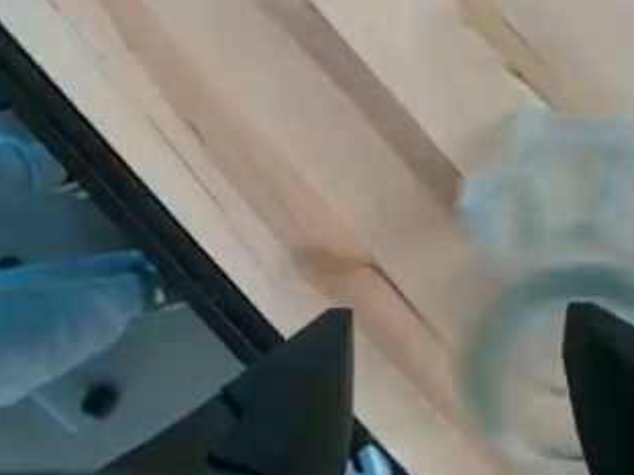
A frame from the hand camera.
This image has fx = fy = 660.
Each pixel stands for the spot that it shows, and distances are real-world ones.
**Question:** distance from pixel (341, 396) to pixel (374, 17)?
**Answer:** 15.6 cm

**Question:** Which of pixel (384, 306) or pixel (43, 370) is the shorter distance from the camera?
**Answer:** pixel (384, 306)

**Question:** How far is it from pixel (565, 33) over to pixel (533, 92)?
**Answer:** 2.0 cm

